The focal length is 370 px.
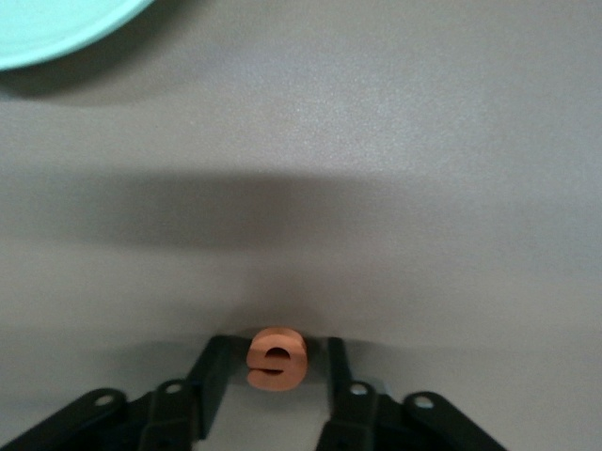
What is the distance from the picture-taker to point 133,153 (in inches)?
5.58

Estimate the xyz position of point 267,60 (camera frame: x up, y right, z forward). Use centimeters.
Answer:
(6.3, -1.4, 13.7)

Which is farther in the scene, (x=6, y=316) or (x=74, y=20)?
(x=6, y=316)

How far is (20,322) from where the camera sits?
0.15 m

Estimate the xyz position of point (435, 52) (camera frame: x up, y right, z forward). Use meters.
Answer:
(0.066, 0.050, 0.137)

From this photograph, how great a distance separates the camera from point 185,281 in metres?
0.15

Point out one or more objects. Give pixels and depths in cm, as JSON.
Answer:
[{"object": "pale green plate", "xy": [56, 24], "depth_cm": 12.7}]

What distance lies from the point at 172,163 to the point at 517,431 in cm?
18.9

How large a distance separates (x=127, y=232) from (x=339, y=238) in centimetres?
8.5

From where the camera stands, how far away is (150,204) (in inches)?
5.69

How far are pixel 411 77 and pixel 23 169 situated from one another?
0.16 m

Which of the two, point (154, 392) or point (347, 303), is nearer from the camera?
point (154, 392)

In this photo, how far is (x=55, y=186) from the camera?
14.3 cm

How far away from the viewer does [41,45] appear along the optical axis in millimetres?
124

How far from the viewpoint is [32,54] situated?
0.396 ft

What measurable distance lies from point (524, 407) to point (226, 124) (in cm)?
17.6

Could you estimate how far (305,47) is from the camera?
13.6 cm
